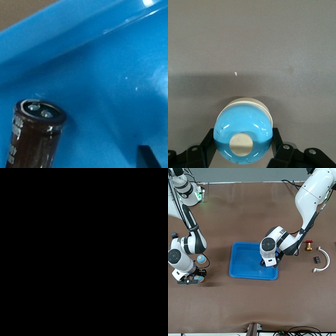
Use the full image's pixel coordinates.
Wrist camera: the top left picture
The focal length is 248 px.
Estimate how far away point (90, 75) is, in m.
0.145
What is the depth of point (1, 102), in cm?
15.6
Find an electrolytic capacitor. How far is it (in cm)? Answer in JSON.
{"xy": [31, 162], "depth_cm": 13.0}
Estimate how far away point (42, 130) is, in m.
0.127
